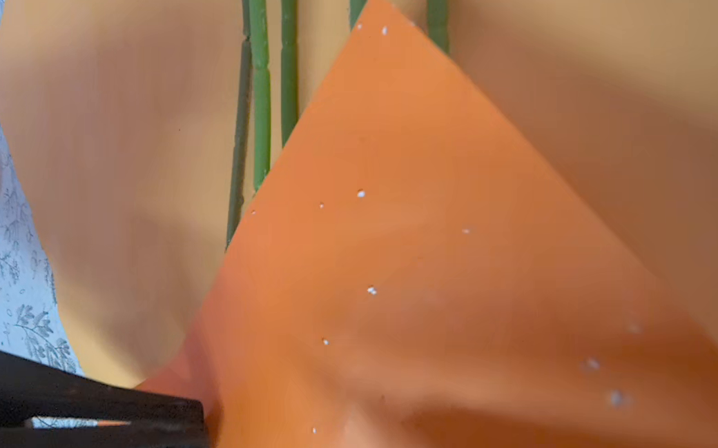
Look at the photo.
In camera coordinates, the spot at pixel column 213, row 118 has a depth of 7.2 inches.
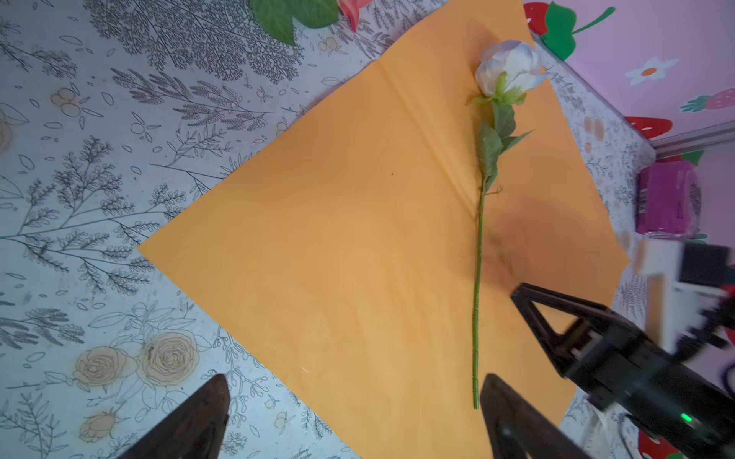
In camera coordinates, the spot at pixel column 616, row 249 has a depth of 19.5 inches.
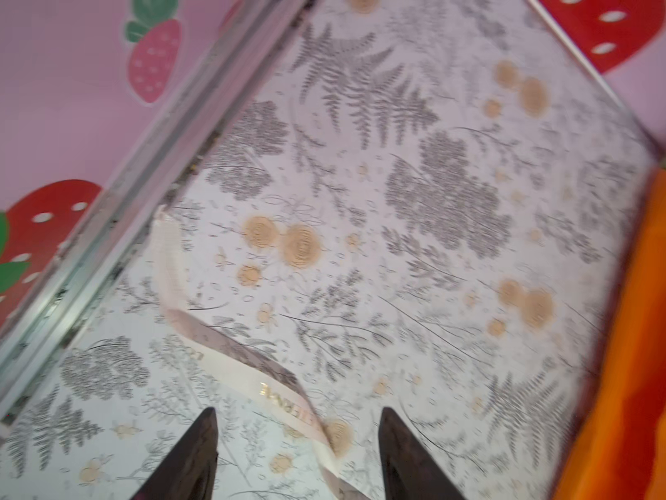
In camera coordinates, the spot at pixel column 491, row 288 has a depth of 12.9 inches.
